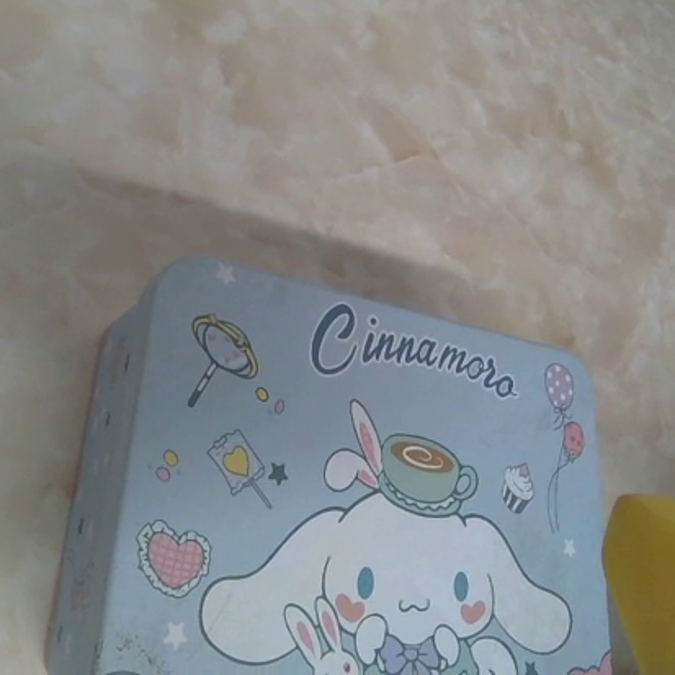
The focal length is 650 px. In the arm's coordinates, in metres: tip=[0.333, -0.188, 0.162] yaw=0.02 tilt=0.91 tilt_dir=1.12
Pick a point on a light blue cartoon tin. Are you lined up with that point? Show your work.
Light blue cartoon tin: at (334, 482)
Spot straight below the gripper: (132, 513)
Gap right in the picture ~ 0.056 m
Gap up in the picture ~ 0.009 m
Picture right, in the arm's axes = (cos(yaw), sin(yaw)) = (cos(0.02), sin(0.02)) = (1.000, 0.020)
Picture up, in the arm's axes = (-sin(yaw), cos(yaw)) = (-0.020, 1.000)
Move = gap right * picture right + gap up * picture up = 0.056 * (1.000, 0.020) + 0.009 * (-0.020, 1.000) = (0.056, 0.010) m
Goal = tip + move = (0.333, -0.188) + (0.056, 0.010) = (0.389, -0.178) m
Distance to move = sqrt(0.056**2 + 0.010**2) = 0.057 m
Lined up (within 0.02 m)? 0.057 >= 0.02, so no
